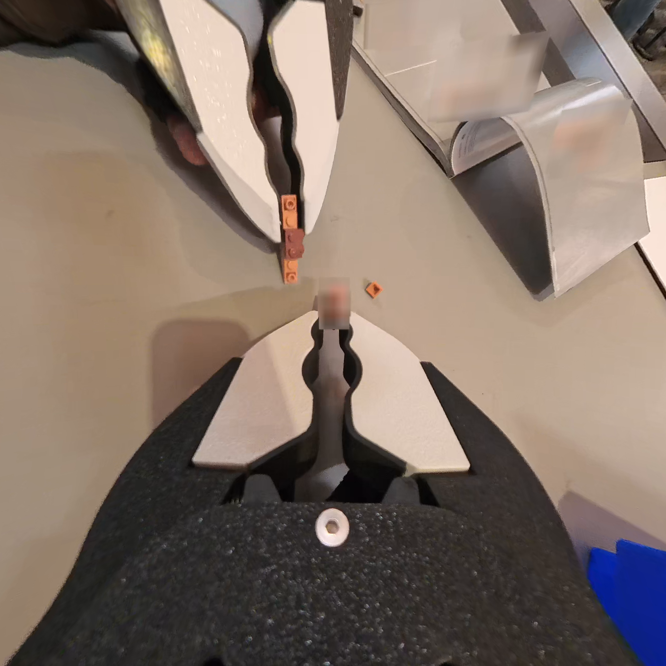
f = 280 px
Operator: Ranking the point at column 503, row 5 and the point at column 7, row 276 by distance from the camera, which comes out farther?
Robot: the point at column 503, row 5
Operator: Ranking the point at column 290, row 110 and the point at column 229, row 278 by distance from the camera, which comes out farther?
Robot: the point at column 229, row 278
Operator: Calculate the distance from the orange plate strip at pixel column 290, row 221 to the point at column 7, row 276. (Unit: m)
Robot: 0.140 metres
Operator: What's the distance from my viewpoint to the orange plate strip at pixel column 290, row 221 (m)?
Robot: 0.148 metres
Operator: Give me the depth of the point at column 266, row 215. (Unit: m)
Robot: 0.140 metres
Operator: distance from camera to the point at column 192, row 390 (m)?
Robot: 0.143 metres
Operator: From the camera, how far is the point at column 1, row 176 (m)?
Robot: 0.147 metres
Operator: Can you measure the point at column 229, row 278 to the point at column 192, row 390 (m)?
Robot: 0.065 metres
